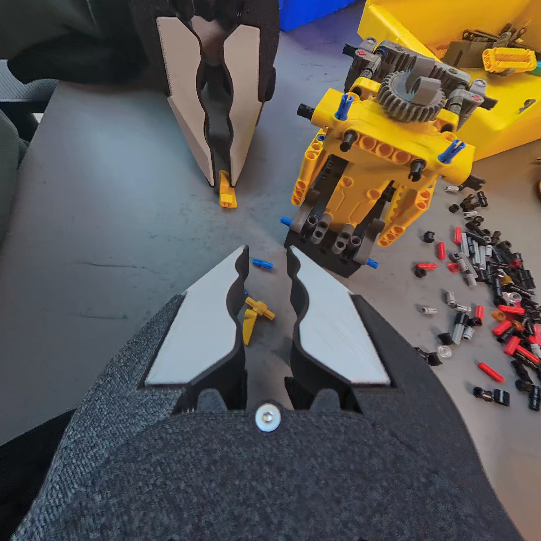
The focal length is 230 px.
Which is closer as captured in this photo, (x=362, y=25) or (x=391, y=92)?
(x=391, y=92)

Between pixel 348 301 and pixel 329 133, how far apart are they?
7.9 cm

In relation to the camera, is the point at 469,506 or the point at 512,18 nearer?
the point at 469,506

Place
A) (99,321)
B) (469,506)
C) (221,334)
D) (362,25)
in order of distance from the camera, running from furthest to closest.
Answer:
(362,25) > (99,321) > (221,334) > (469,506)

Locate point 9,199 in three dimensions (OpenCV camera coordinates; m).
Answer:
(-0.195, -0.053, 0.169)

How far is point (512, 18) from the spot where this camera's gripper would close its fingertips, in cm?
52.3

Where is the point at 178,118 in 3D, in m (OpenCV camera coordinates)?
(-0.068, -0.112, 0.167)

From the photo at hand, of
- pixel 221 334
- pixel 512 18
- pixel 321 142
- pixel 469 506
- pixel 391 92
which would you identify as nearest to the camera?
pixel 469 506

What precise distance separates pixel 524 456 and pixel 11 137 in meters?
0.432

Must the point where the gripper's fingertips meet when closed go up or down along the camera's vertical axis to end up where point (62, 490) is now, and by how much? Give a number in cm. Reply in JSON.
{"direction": "down", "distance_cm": 5.7}

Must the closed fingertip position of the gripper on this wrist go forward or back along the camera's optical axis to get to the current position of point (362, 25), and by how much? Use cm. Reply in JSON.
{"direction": "forward", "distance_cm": 10.3}

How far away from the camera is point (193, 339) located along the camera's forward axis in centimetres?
7.5

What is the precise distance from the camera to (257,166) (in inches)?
8.39

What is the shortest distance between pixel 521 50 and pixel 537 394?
1.340ft

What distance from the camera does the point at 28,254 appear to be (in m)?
0.163

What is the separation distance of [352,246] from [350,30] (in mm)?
362

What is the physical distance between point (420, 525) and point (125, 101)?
330 mm

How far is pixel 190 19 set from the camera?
151mm

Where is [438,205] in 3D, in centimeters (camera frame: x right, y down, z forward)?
(16.0, -6.2, 21.6)

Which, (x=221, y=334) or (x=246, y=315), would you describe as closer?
(x=221, y=334)

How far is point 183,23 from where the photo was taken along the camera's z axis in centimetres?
14.6

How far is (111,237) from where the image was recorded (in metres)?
0.174

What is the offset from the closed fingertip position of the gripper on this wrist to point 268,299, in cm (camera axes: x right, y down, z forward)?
(-0.1, 3.6, 1.5)

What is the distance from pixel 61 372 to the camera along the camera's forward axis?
0.139 meters

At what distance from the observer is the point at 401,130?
0.336 feet

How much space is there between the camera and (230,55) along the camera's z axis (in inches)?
6.13
